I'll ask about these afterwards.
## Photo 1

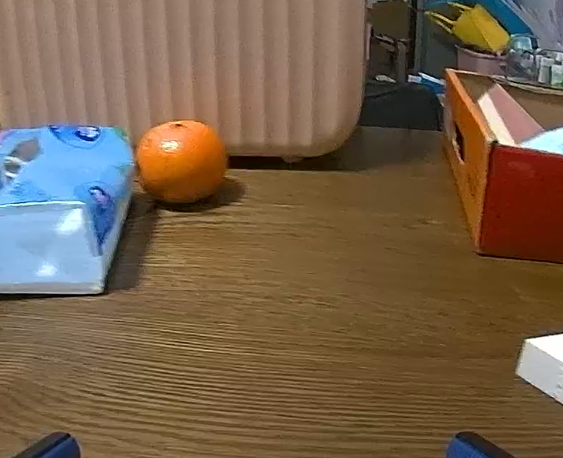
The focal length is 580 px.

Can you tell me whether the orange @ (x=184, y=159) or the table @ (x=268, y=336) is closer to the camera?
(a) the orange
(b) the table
(b)
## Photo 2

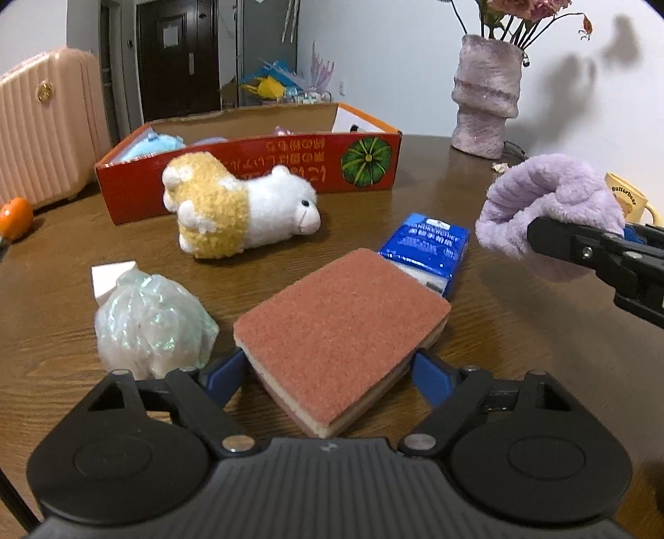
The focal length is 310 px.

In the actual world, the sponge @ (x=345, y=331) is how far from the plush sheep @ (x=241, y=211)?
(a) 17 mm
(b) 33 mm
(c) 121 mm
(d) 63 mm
(c)
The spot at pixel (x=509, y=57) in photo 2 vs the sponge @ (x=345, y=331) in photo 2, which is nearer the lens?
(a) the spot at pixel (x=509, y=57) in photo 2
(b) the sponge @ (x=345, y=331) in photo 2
(b)
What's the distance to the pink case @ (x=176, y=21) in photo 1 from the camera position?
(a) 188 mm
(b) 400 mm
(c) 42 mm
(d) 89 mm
(b)
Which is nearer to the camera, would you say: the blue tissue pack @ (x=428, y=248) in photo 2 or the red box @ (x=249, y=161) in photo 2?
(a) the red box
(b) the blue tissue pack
(b)
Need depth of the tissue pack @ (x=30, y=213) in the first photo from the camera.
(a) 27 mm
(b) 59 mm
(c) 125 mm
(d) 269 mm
(d)
